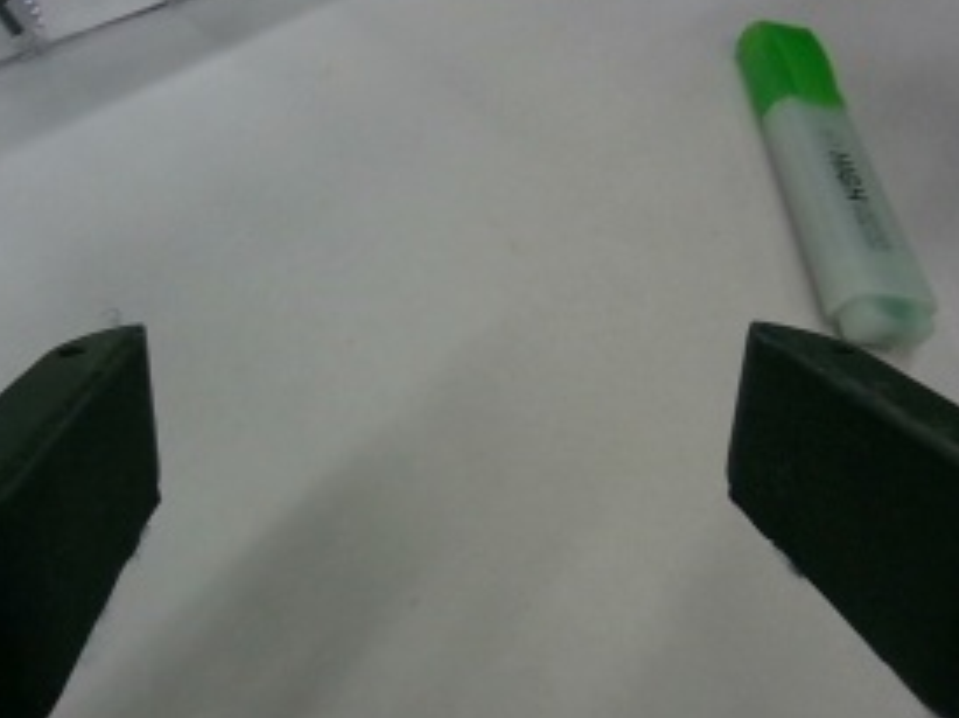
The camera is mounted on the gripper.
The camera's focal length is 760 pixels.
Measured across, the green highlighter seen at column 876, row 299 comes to 2.4 centimetres.
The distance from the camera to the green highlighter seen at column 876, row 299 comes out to 18.3 centimetres.
